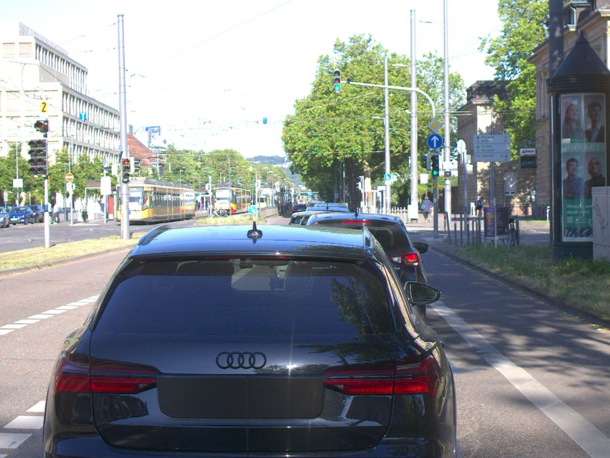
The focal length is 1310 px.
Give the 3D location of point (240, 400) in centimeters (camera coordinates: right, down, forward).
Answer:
(-25, 67, 520)

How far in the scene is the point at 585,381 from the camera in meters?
11.8

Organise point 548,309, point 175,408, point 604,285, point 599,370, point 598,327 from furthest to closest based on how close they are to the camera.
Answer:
point 604,285, point 548,309, point 598,327, point 599,370, point 175,408

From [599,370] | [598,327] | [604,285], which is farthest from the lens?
[604,285]

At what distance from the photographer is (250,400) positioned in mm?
5201

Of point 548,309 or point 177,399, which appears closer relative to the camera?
point 177,399

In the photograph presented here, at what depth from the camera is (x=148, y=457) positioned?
203 inches

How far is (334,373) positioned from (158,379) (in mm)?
693

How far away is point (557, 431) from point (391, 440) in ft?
13.2

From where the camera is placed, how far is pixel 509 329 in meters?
16.8

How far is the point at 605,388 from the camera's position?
11398 mm

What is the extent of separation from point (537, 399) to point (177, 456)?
5.95 m

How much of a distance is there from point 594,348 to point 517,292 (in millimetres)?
8890

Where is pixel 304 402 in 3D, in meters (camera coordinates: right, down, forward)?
(0.00, 0.69, 5.23)

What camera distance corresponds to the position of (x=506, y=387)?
37.4 ft

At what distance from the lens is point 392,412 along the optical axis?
516 cm

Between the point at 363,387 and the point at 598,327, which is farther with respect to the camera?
the point at 598,327

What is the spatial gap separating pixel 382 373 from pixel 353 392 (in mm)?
140

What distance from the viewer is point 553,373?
40.1 feet

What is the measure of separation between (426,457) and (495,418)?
15.1 feet

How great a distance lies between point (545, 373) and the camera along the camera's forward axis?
12.4m

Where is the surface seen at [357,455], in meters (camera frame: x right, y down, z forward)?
(0.21, 0.90, 5.20)
